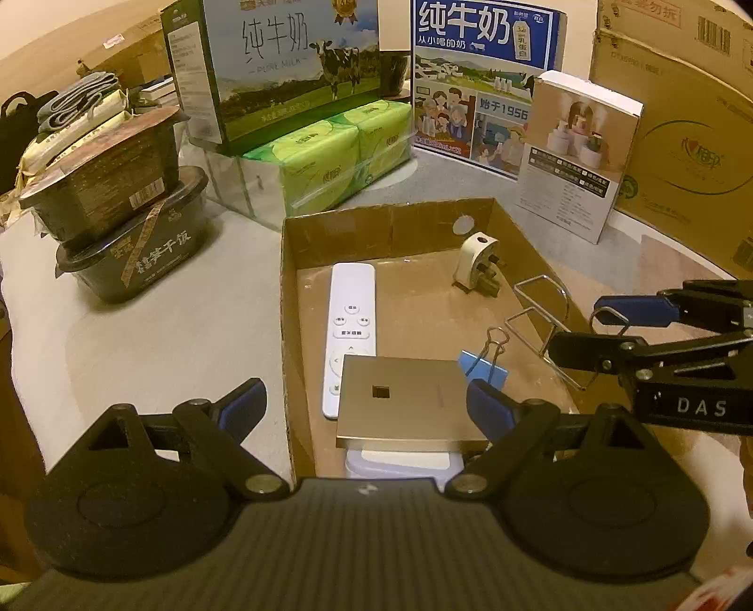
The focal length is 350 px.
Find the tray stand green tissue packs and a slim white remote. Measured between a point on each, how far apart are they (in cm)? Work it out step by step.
Tray stand green tissue packs: at (330, 155), depth ≈ 37.8 cm
Slim white remote: at (351, 329), depth ≈ 27.9 cm
Difference across the image ≈ 19.0 cm
Depth difference = 37.8 - 27.9 = 9.9 cm
Total distance = sqrt(difference across the image^2 + depth difference^2) = sqrt(19.0^2 + 9.9^2) = 21.4 cm
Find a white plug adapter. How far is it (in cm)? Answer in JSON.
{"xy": [476, 261], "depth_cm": 29.6}
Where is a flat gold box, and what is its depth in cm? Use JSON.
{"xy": [407, 400], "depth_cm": 21.1}
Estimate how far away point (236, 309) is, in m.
0.324
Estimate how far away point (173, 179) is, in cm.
33.7
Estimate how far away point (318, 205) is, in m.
0.403
